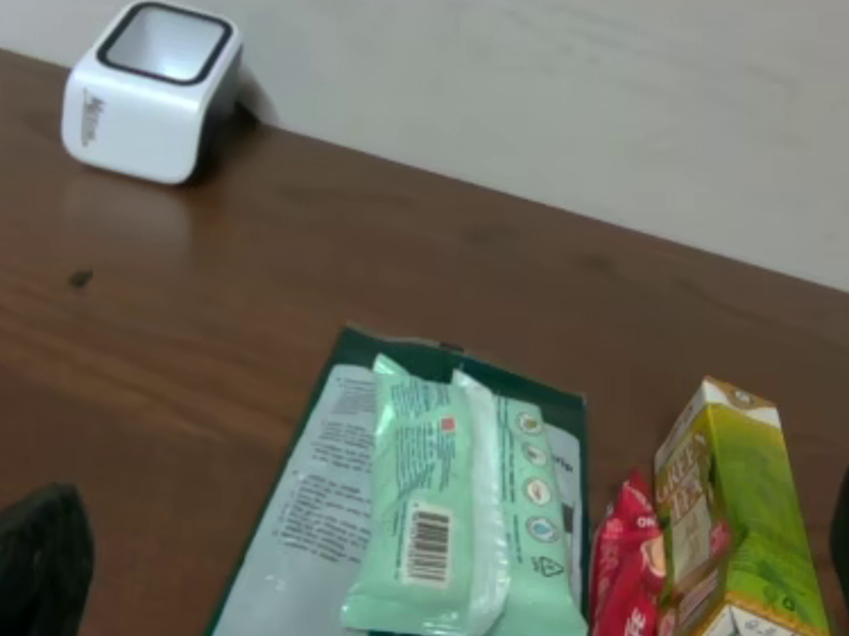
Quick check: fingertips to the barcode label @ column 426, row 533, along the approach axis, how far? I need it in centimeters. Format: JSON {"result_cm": 12.7}
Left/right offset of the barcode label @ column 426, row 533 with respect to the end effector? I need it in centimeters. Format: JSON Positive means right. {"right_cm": -0.9}
